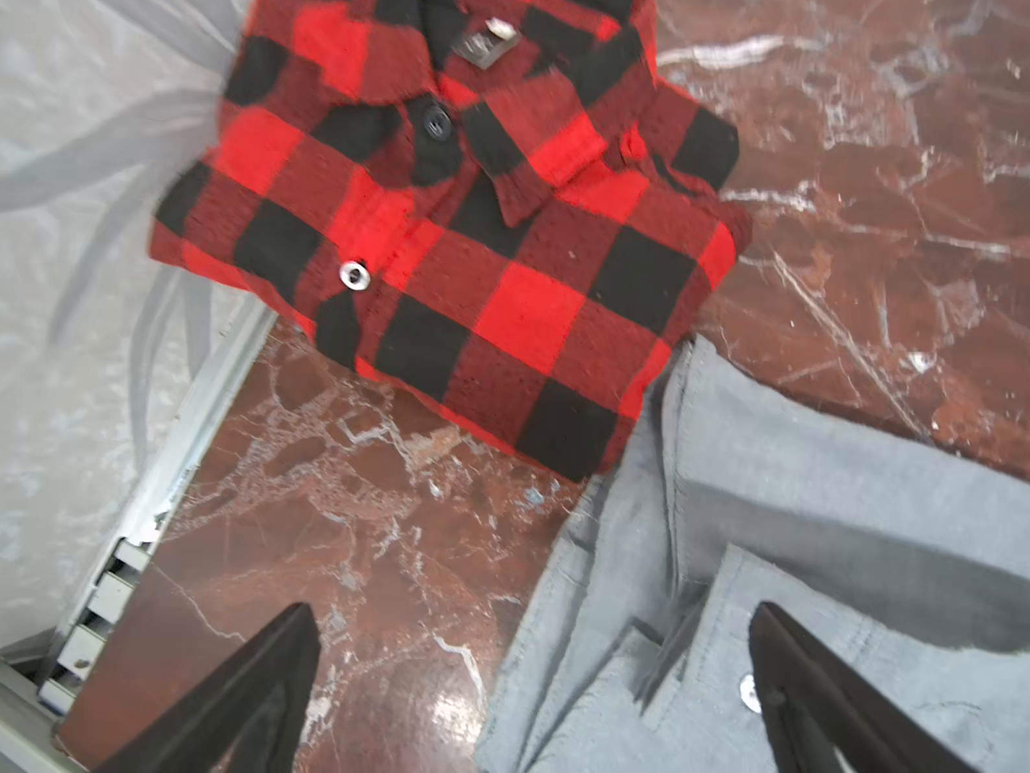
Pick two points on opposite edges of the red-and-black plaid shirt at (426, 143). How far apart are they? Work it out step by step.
Actual span ≈ 28.3 cm
Endpoints: (239, 45), (712, 293)
Apparent span = √((712 − 239)² + (293 − 45)²) = 534 px
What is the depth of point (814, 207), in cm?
26.7
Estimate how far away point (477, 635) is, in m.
0.226
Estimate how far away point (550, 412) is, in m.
0.195
